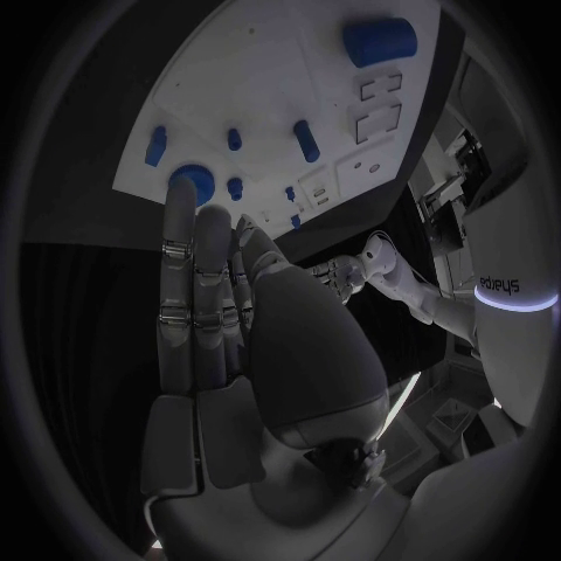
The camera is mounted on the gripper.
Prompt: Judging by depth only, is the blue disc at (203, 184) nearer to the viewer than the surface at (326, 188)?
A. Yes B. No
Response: A

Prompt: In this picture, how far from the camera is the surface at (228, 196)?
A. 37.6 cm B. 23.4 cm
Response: B

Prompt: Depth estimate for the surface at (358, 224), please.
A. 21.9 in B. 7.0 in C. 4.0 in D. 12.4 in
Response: A

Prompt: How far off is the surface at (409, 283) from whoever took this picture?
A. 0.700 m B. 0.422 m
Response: B

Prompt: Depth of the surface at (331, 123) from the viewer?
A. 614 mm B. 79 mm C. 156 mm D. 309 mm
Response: C

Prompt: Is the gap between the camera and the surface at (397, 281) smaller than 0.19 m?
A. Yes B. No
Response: B

